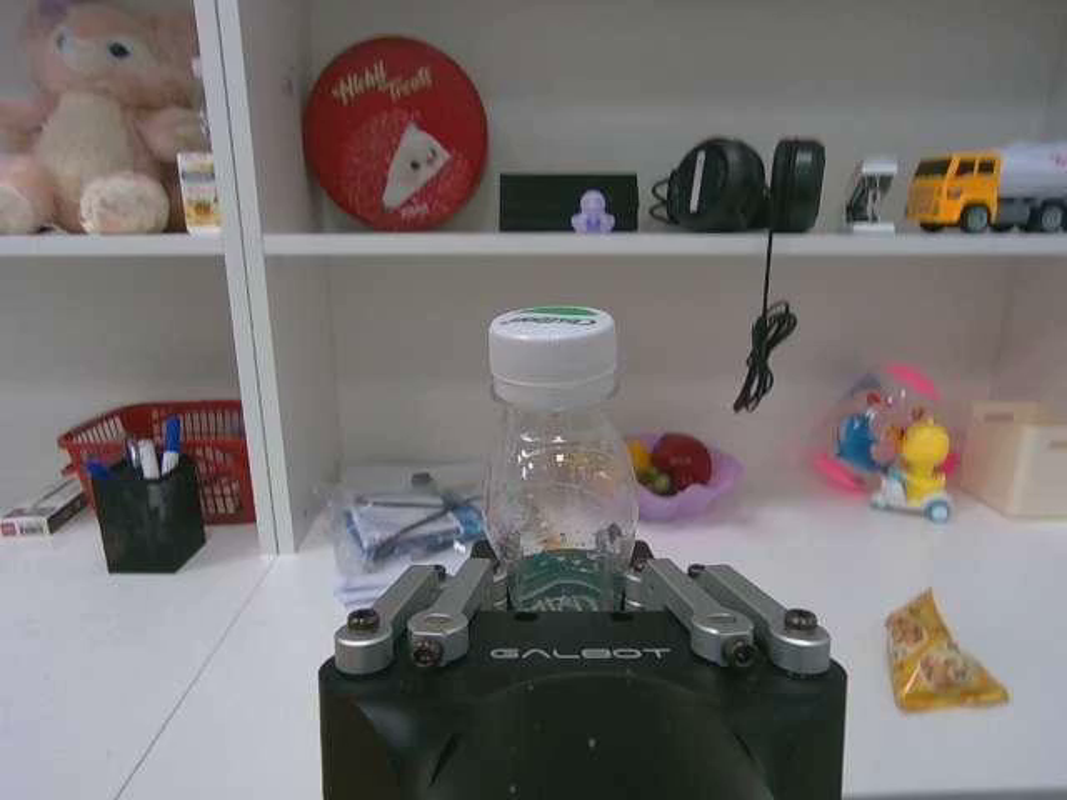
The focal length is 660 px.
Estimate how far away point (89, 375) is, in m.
0.90
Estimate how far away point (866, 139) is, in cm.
85.6
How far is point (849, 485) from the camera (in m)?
0.88
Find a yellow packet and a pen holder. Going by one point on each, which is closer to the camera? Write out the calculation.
Yellow packet: pixel (937, 655), depth ≈ 49.6 cm
Pen holder: pixel (147, 505), depth ≈ 66.0 cm
Depths: 49.6 < 66.0
Closer to the camera: yellow packet
